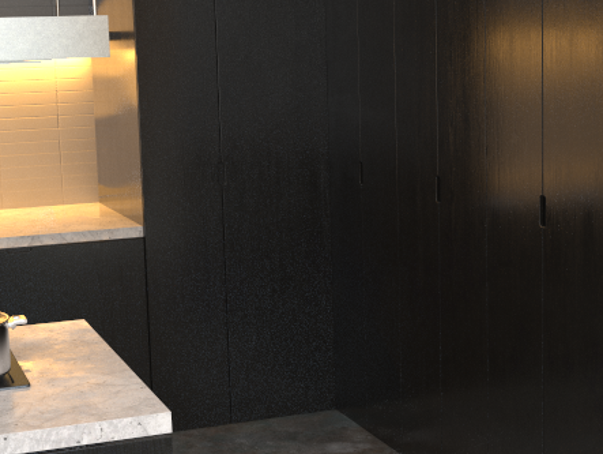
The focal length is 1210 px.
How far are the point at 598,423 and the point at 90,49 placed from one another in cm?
200

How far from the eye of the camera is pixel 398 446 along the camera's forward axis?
512 centimetres

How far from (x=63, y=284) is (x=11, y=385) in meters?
2.47

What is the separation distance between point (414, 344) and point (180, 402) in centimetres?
121

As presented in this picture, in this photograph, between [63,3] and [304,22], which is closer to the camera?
[304,22]

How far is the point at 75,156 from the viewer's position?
619 centimetres

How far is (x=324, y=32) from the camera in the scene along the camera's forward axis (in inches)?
217

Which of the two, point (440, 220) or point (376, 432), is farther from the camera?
point (376, 432)

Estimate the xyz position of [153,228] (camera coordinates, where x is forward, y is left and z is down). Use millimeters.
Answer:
(5335, 657, 6)

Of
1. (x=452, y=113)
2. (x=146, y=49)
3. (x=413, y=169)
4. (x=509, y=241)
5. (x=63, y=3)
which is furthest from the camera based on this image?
(x=63, y=3)

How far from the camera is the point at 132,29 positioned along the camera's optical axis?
5228 mm

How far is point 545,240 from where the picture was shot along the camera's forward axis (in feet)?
12.8

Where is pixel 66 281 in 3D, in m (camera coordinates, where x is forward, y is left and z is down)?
(5.23, 1.02, 0.24)

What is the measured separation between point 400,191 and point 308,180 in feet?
2.54

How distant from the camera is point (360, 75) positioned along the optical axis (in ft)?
17.0

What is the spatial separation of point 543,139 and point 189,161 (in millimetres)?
1960

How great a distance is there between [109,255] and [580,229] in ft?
7.60

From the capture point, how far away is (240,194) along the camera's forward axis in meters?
5.46

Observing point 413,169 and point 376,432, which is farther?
point 376,432

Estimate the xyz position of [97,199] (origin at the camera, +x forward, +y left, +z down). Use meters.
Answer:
(6.26, 1.06, -0.14)

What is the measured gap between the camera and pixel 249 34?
17.7 ft

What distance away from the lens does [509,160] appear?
4071 mm

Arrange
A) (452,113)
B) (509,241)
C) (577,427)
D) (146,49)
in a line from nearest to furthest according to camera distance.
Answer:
(577,427) → (509,241) → (452,113) → (146,49)
